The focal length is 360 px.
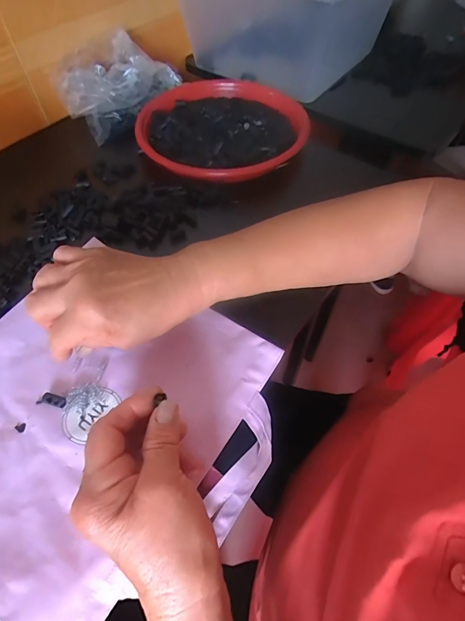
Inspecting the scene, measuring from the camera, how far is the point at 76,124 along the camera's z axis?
541mm

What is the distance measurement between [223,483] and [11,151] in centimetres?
53.8

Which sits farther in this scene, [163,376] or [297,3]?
[297,3]

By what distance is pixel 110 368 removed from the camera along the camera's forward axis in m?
0.321

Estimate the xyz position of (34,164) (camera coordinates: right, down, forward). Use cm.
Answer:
(-29.9, -22.1, 54.3)

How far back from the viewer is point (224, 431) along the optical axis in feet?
0.945

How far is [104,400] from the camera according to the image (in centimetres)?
30.5

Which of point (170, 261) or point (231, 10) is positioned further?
point (231, 10)

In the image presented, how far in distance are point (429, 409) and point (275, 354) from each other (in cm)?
12.6

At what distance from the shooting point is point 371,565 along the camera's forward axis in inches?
7.81

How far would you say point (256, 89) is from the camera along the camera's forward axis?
549mm

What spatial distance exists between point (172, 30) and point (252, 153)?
0.348 metres

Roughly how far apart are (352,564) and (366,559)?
1.2 centimetres

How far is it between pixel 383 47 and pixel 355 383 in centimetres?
89.4

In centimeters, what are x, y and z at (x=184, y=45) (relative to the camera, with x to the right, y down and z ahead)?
(-8.5, -47.1, 64.0)

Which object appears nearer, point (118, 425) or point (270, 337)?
point (118, 425)

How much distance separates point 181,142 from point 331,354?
856 mm

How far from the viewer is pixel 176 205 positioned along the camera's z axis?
0.440 m

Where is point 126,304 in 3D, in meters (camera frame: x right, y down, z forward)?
(-0.076, -0.005, 0.258)

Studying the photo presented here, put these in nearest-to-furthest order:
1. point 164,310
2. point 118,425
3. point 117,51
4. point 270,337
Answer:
1. point 118,425
2. point 164,310
3. point 117,51
4. point 270,337

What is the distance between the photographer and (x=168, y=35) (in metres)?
0.648

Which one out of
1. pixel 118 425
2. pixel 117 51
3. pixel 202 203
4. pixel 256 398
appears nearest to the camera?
pixel 118 425

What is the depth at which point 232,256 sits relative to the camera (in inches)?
11.18
